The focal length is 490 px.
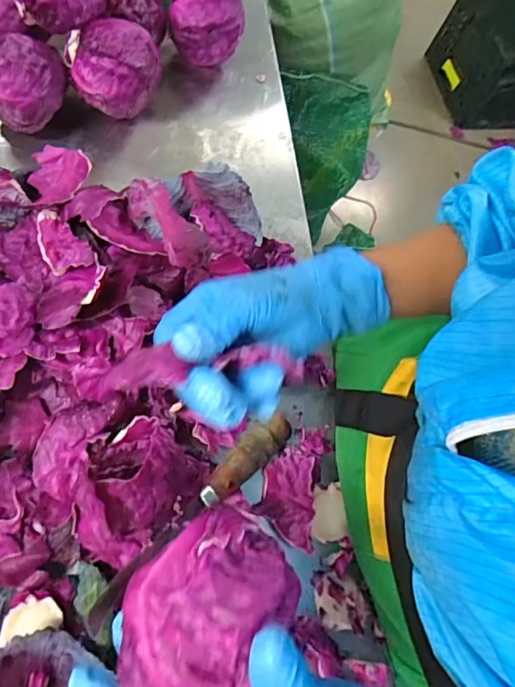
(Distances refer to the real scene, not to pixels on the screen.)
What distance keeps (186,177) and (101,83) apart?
0.13 metres

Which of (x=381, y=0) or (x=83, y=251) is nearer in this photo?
(x=83, y=251)

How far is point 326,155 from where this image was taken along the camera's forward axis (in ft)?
3.33

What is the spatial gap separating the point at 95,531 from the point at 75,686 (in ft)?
0.29

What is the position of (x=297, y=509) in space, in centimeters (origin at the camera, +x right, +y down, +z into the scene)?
(2.9, 13.0, 43.3)

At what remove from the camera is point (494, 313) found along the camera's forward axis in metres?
0.25

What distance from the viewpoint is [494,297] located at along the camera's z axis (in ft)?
0.81

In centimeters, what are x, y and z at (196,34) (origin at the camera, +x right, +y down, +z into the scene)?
(-7.1, -36.1, 51.3)

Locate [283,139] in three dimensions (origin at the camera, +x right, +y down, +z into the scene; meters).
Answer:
(0.030, -0.241, 0.548)

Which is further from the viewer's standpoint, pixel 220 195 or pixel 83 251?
pixel 220 195

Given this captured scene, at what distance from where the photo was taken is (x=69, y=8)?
0.41 m

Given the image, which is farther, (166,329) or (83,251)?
(83,251)

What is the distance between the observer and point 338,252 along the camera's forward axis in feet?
1.07

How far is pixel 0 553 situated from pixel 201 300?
24.1 centimetres

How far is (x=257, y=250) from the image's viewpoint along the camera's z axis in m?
0.48

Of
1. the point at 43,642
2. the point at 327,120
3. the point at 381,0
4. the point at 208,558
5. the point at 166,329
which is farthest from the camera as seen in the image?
the point at 327,120

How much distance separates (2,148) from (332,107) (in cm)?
74.0

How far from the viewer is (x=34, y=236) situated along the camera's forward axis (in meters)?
0.42

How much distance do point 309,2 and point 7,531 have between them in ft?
2.84

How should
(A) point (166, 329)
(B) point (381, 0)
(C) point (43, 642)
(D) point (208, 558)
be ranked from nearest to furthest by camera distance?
(D) point (208, 558) → (A) point (166, 329) → (C) point (43, 642) → (B) point (381, 0)

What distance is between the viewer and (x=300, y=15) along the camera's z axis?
30.37 inches

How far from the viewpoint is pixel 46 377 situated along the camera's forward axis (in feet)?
1.25
